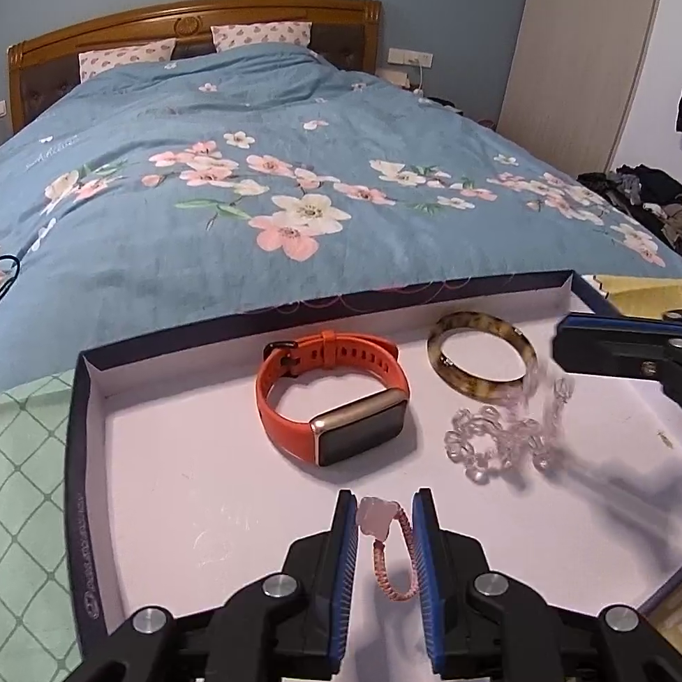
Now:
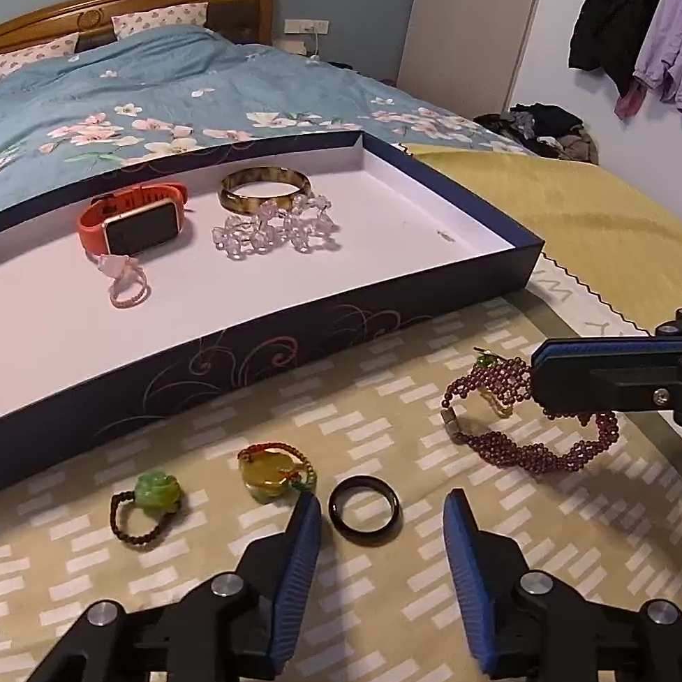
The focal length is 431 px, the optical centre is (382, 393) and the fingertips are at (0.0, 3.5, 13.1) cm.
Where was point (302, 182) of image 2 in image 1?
[524, 347]
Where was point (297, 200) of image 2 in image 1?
[526, 380]
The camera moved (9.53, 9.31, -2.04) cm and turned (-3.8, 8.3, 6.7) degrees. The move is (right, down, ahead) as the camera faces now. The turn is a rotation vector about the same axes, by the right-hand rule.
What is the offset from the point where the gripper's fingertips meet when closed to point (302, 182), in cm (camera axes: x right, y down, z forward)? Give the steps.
Same point in image 1: (524, 347)
Lens distortion: too large to triangulate
Estimated depth ≈ 26.3 cm
Right of the camera ≈ -5.4 cm
Down from the camera ≈ -14.3 cm
Offset = (right, down, depth) - fingertips = (-5.4, -14.3, 26.3) - (0.0, 3.5, 13.1) = (-5.4, -17.8, 13.2) cm
If I closed now, would that point be between the fingertips? no
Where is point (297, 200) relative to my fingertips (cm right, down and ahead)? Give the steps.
Same point in image 1: (526, 380)
Lens distortion: too large to triangulate
Estimated depth ≈ 23.2 cm
Right of the camera ≈ -5.0 cm
Down from the camera ≈ -11.4 cm
Offset = (right, down, depth) - fingertips = (-5.0, -11.4, 23.2) - (0.0, 3.5, 13.1) = (-5.0, -14.9, 10.1) cm
If I closed now, would that point be between the fingertips? no
